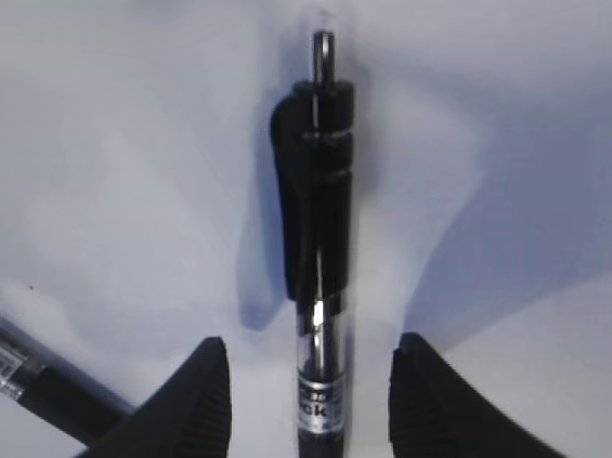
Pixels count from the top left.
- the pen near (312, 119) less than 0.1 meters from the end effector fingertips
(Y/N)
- Y.
